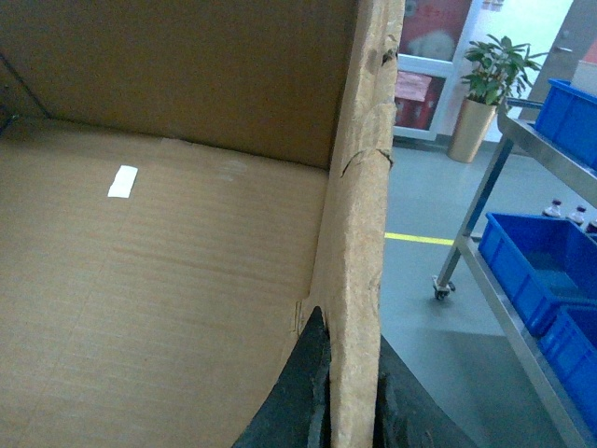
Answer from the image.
the depth at the point at (324,189)? In mm, please. Use a full sentence. -> In camera coordinates, the point at (324,189) has a depth of 309 millimeters.
how far away is the point at (94,67) from the camera in this shot
In mm, please. Use a full sentence. -> The distance from the camera to the point at (94,67) is 263 millimeters.
The point at (381,25) from the point at (208,275), distance? In mm, please. Use a full sentence. -> The estimated distance from the point at (208,275) to the point at (381,25) is 205 millimeters.
Does the camera see the point at (517,349) at a greater distance than the point at (381,25)? (yes/no) -> yes
